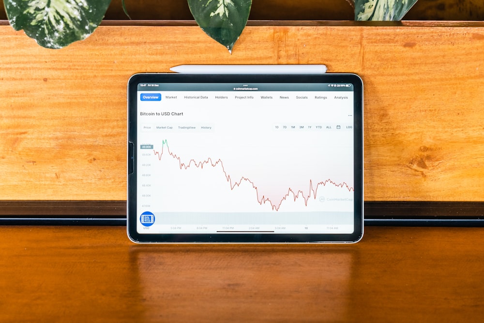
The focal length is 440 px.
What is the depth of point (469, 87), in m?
0.485
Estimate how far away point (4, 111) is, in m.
0.488
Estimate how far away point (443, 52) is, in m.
0.481
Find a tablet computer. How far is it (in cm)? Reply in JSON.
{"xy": [245, 158], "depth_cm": 46.7}
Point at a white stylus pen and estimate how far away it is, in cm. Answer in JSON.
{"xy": [251, 68], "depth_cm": 47.3}
